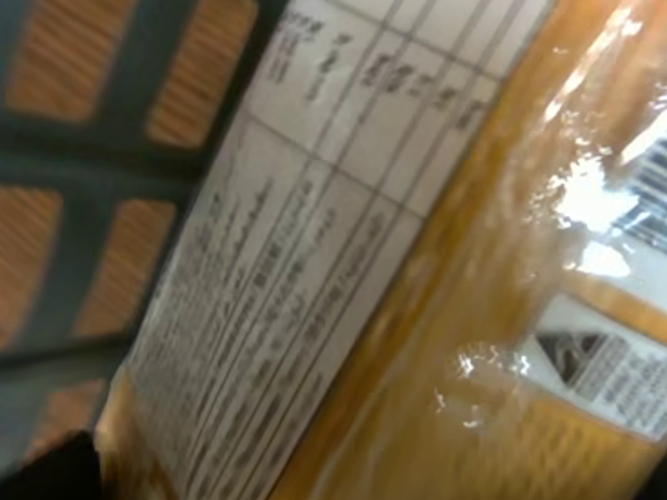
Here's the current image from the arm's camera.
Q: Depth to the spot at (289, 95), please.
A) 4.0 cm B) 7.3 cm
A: B)
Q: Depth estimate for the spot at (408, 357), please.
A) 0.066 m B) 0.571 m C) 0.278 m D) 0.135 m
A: A)
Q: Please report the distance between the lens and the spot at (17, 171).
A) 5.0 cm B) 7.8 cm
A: B)
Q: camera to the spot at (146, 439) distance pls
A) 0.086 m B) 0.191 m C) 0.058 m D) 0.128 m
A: A)
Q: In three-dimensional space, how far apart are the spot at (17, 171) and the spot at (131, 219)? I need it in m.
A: 0.020 m.
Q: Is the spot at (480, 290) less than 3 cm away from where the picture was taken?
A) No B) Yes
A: A)
